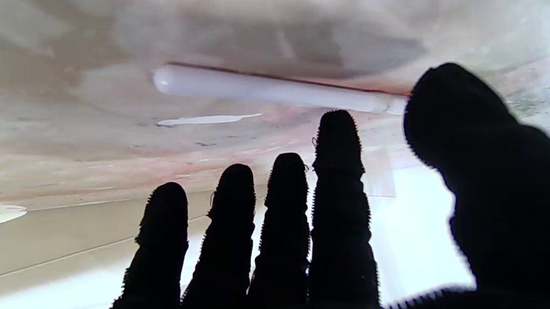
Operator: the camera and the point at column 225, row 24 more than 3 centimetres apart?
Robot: yes
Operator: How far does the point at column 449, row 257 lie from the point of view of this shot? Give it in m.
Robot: 0.567
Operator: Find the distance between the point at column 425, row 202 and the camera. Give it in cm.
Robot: 58.1
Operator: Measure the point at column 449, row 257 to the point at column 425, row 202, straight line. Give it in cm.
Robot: 11.3
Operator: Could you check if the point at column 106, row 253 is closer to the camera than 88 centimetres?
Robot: yes
